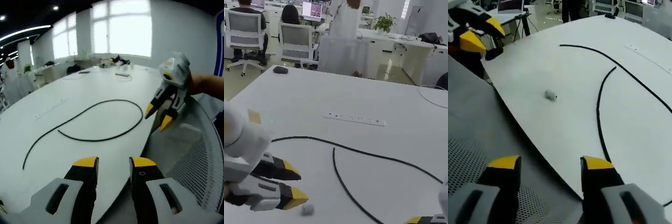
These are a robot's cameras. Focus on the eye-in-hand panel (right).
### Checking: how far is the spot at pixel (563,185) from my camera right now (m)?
Roughly 0.22 metres

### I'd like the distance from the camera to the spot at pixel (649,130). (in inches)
Roughly 10 inches

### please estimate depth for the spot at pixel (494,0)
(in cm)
Roughly 300 centimetres

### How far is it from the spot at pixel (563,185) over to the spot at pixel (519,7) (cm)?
Roughly 73 centimetres

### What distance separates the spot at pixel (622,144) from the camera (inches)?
Roughly 10 inches

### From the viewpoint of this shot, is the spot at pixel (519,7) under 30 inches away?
Yes

